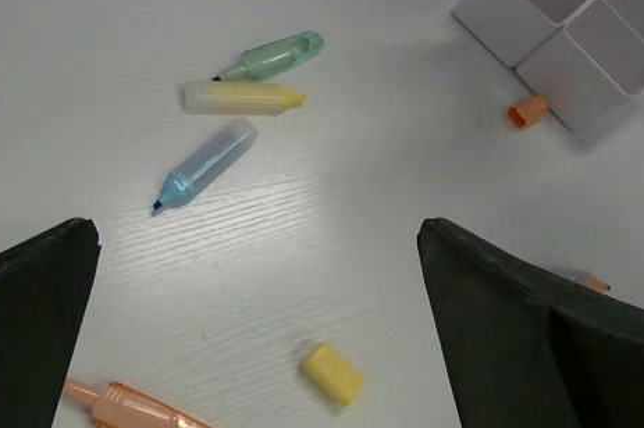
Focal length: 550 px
side shift to align with the yellow cap at pixel [331, 373]: right: 4.2 cm
TCP to the yellow cap at pixel [331, 373] along tool axis: 4.0 cm
